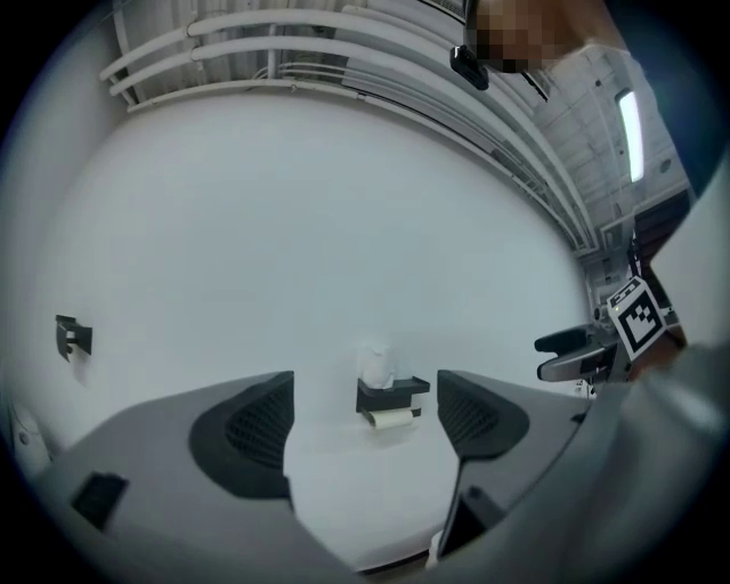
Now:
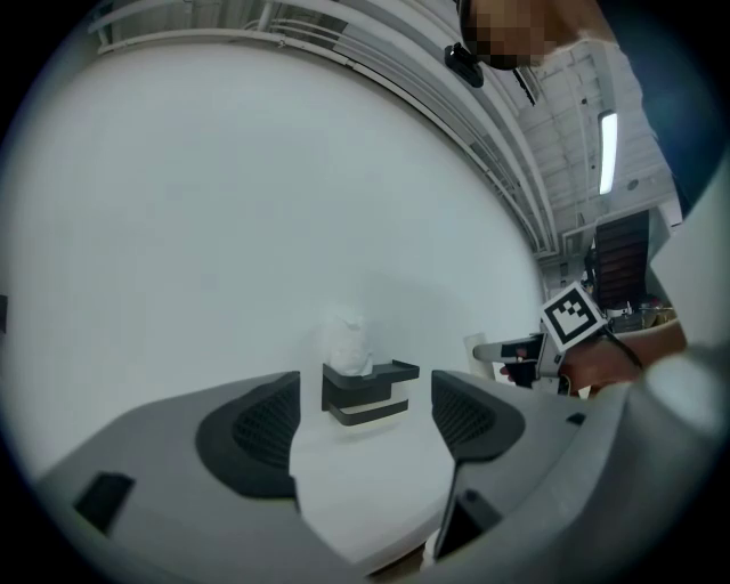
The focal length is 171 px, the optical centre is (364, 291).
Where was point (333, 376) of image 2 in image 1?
[364, 389]
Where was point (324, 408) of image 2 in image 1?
[357, 412]
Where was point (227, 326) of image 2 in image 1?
[291, 354]
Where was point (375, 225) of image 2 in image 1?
[397, 265]
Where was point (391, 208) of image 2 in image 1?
[411, 246]
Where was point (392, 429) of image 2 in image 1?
[412, 432]
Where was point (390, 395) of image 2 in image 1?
[410, 403]
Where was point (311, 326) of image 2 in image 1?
[349, 352]
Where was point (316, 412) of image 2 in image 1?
[352, 413]
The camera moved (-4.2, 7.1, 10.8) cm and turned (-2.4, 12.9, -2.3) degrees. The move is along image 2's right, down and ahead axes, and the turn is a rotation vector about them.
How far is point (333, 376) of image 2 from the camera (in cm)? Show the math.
Same point in image 1: (364, 389)
Lens distortion: too large to triangulate
Estimated depth ≈ 25.3 cm
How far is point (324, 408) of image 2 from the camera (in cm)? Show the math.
Same point in image 1: (357, 412)
Lens distortion: too large to triangulate
Estimated depth ≈ 28.5 cm
